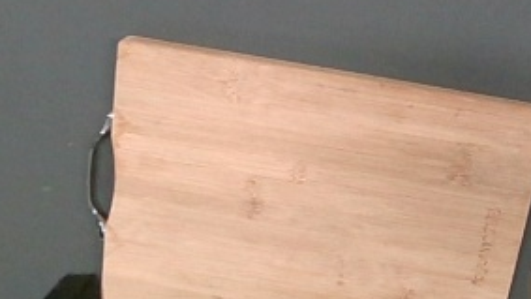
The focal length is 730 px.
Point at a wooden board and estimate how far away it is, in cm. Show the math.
Pixel: (303, 205)
Edges: (114, 174), (518, 242)
Apparent size = √((518 - 114)² + (242 - 174)²) = 410 px
Actual size ≈ 32.4 cm
Distance from the camera = focal length × actual size / apparent size = 730 × 32.4 / 410 = 57.7 cm
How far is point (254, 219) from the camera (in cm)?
58.1
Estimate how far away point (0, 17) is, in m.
0.56
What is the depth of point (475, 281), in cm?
58.2
